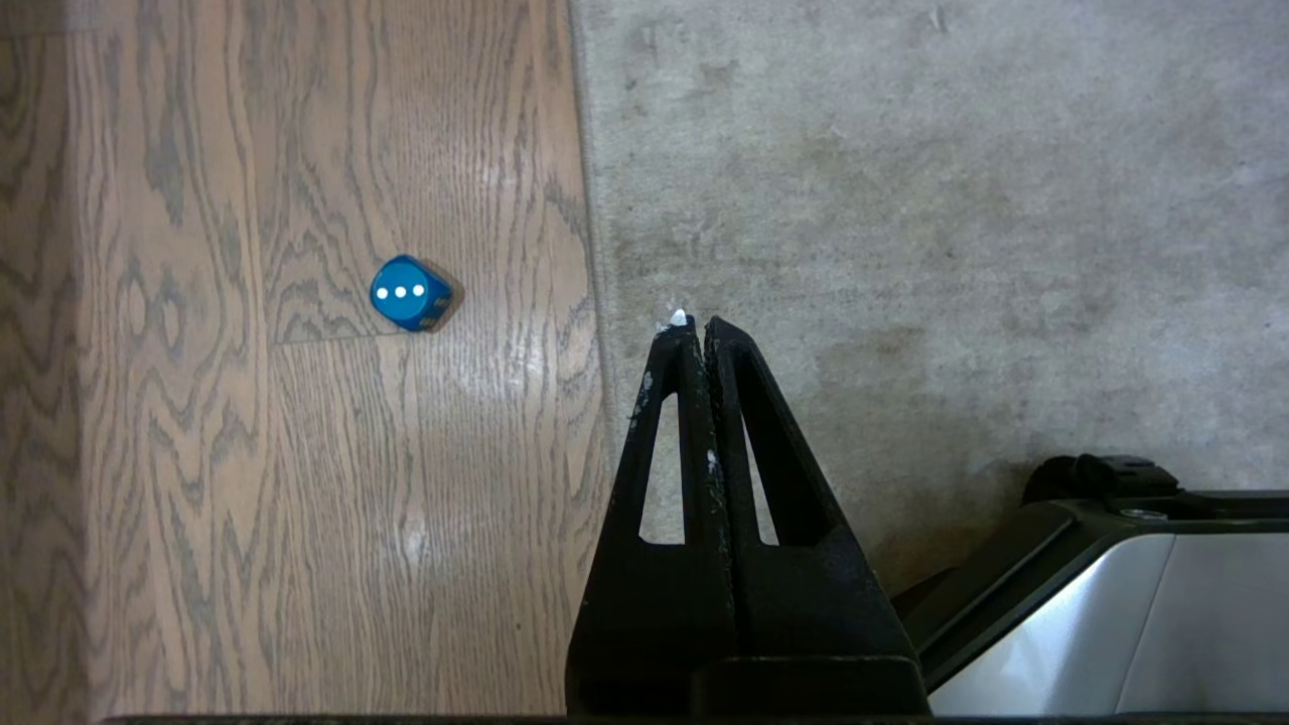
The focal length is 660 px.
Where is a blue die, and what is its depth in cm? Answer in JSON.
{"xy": [409, 293], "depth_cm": 52.0}
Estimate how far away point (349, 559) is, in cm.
57.5
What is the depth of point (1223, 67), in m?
0.553
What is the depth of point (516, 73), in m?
0.568
